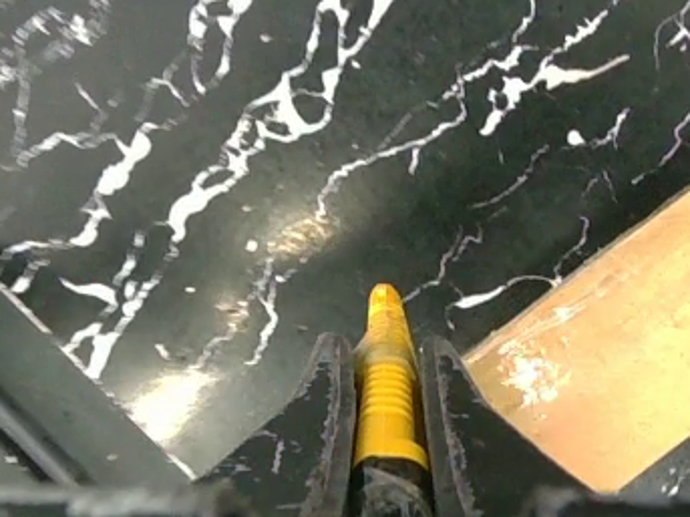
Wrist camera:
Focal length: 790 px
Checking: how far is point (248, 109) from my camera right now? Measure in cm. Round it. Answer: 32 centimeters.
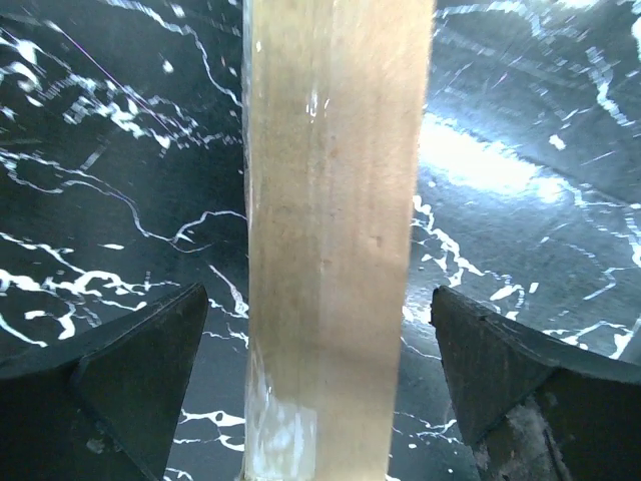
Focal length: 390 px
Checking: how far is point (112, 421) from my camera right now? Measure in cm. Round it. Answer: 8 centimeters.
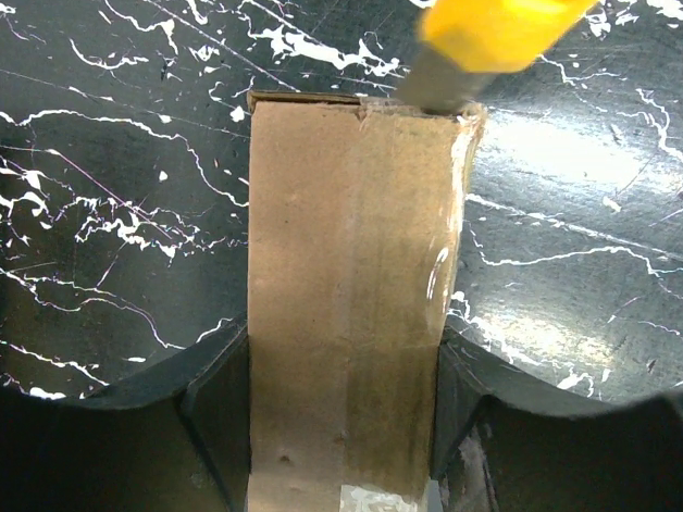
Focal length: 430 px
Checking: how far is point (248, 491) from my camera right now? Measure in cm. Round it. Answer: 12 centimeters.
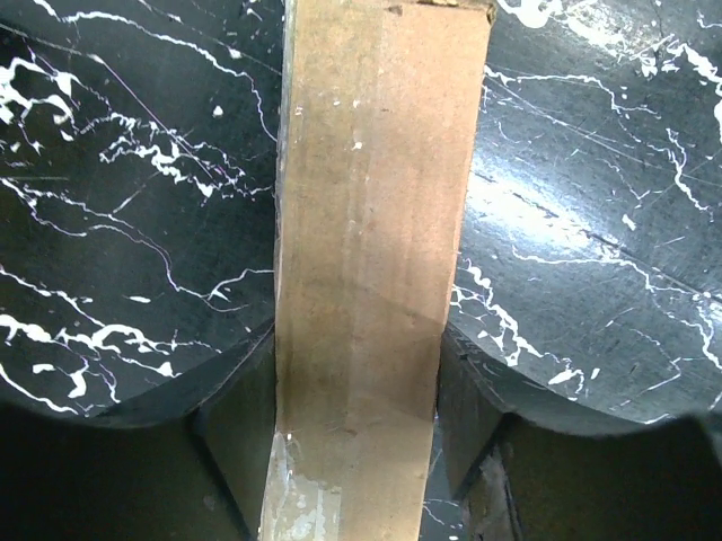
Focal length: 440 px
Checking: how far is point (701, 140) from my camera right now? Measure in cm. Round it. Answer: 20 centimeters.
